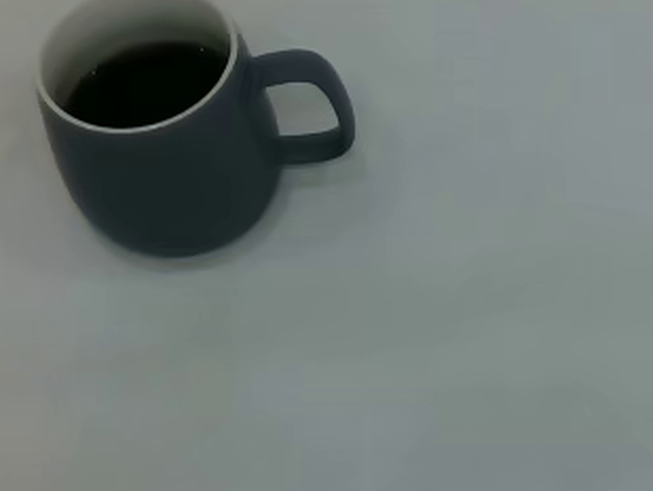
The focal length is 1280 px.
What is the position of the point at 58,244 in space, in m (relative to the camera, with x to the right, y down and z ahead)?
(-0.118, 0.000, 0.583)

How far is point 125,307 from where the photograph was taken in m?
0.562

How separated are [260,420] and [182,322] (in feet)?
0.197

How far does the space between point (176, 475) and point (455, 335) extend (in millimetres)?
128

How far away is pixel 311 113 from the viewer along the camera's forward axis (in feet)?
1.991

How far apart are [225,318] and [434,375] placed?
94 millimetres

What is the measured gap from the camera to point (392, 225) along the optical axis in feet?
1.871

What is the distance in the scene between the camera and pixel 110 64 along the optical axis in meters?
0.584

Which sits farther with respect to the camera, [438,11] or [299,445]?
[438,11]

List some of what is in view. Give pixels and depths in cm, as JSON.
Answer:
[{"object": "cup", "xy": [172, 151], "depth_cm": 52.1}]

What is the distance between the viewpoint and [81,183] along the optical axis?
552 millimetres

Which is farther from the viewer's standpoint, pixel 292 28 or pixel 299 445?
pixel 292 28

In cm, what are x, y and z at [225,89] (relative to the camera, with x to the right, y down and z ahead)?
(-4.0, -6.2, 52.7)

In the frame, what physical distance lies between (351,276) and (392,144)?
73 mm

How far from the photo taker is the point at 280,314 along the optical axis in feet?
1.803

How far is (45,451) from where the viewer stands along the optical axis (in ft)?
1.728

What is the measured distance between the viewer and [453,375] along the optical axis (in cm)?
52.4

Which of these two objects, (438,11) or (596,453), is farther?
(438,11)
